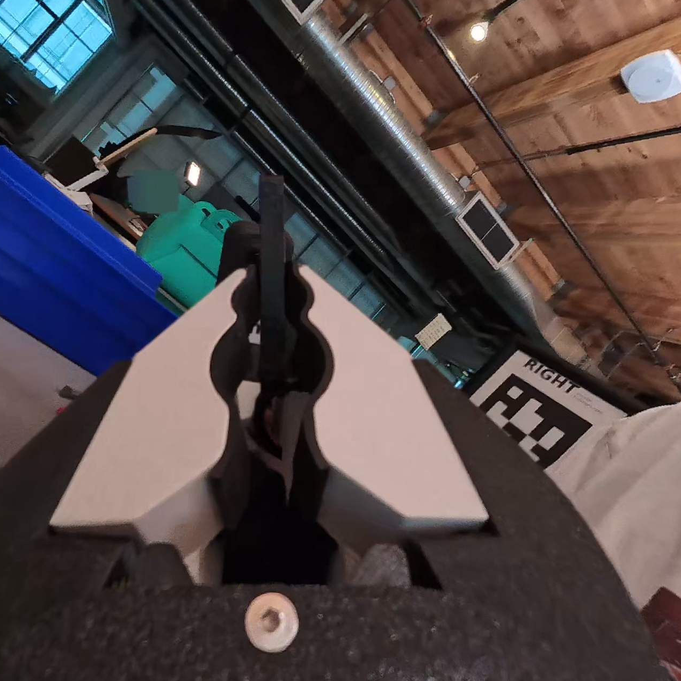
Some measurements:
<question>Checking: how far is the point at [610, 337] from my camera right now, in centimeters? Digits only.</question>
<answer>519</answer>
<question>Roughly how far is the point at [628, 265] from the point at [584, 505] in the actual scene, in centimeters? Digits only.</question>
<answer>466</answer>
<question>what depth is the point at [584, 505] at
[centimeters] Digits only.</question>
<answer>40</answer>
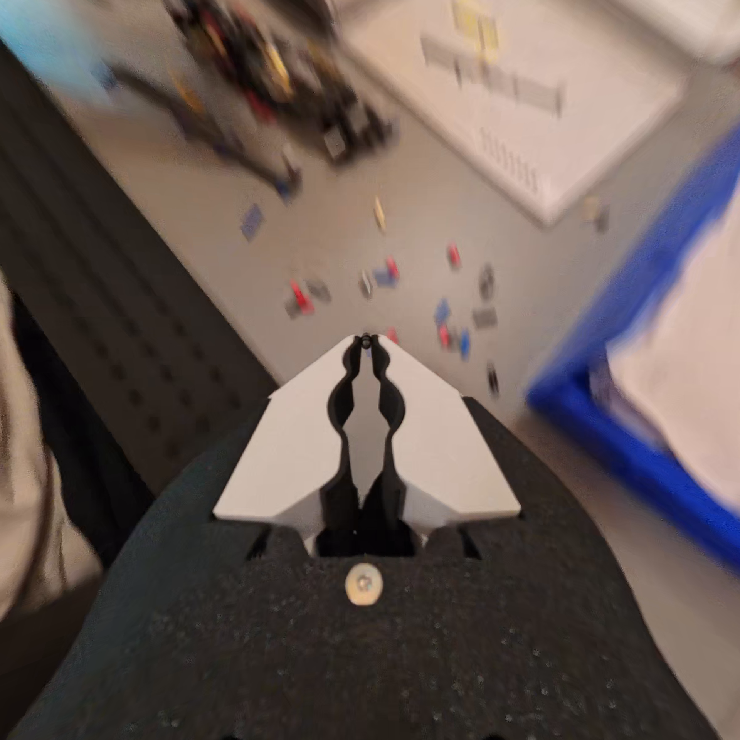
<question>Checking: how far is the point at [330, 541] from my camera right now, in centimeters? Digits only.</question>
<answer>20</answer>
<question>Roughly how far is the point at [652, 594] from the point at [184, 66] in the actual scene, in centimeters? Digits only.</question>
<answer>55</answer>
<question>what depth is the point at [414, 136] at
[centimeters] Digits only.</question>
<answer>27</answer>
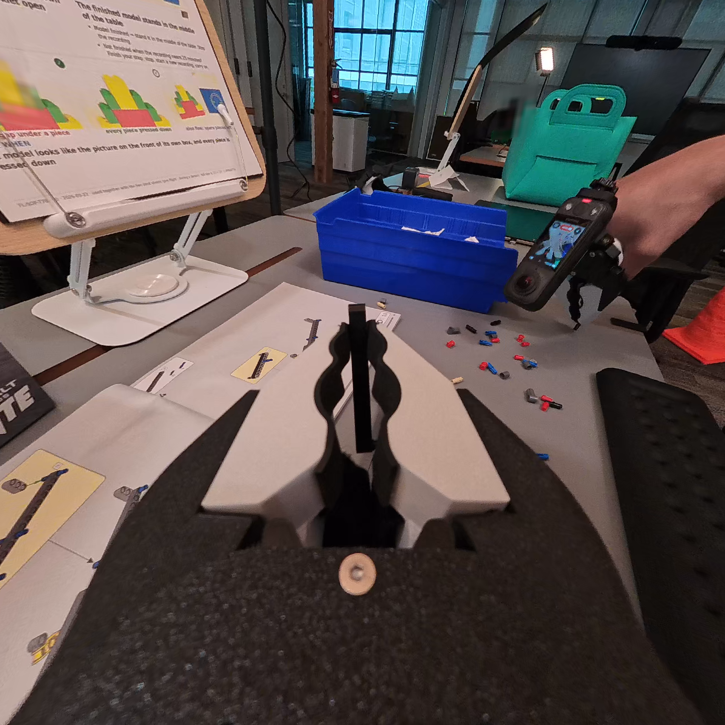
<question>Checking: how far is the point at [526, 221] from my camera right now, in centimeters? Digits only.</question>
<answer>86</answer>
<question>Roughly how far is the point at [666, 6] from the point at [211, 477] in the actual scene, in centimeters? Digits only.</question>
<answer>850</answer>
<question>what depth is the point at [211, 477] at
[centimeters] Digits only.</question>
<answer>7</answer>
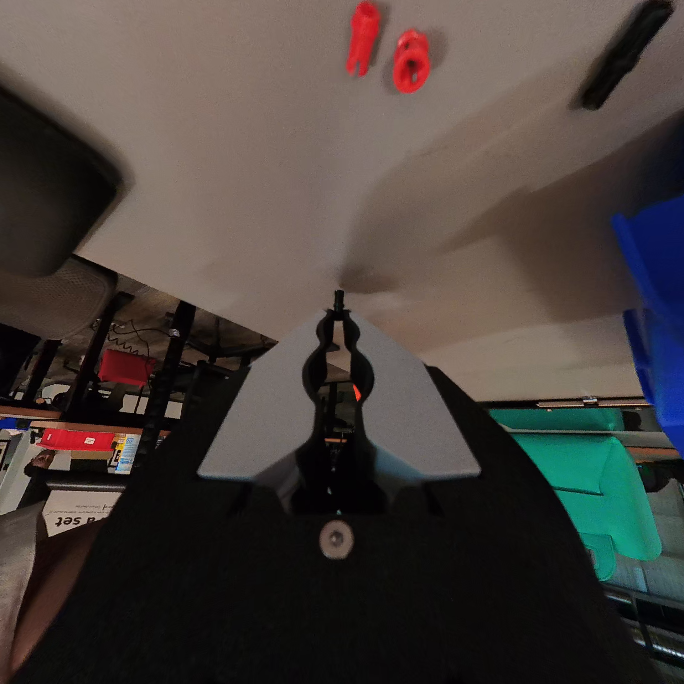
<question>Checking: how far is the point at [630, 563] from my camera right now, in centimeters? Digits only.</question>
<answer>497</answer>
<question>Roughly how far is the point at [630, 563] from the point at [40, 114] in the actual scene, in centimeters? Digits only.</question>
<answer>806</answer>
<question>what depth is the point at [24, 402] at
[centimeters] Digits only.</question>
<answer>135</answer>
